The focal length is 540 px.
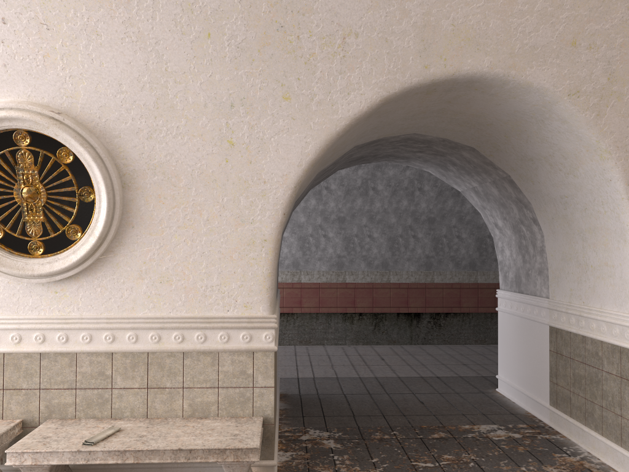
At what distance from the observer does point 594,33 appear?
3.40 m

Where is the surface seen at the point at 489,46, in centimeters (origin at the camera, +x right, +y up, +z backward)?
(110, 119, -343)

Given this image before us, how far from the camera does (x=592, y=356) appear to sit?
4619mm

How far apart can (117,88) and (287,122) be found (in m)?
1.11

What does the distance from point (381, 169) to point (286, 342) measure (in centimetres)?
436

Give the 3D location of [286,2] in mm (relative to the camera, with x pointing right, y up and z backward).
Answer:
(-165, 1379, -3215)

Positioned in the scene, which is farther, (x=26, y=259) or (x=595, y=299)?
(x=595, y=299)

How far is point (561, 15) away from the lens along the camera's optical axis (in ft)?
10.9

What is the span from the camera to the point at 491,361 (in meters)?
8.41

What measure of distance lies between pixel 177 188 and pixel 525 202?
3527 millimetres

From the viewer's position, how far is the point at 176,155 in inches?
146

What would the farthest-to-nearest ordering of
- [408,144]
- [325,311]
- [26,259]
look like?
[325,311], [408,144], [26,259]

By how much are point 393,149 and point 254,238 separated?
283cm

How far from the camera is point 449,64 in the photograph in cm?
350

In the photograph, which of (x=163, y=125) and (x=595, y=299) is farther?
(x=595, y=299)

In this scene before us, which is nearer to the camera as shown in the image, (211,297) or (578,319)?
(211,297)

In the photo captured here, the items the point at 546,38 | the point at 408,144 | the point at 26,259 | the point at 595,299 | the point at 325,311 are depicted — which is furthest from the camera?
the point at 325,311

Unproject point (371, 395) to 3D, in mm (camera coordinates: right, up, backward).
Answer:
(666, -1869, -6387)

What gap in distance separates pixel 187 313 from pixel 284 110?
1.59m

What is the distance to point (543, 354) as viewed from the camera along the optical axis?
18.0 feet

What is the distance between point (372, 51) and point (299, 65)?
47 centimetres

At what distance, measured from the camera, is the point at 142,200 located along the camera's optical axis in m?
3.79

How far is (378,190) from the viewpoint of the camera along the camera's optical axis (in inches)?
458
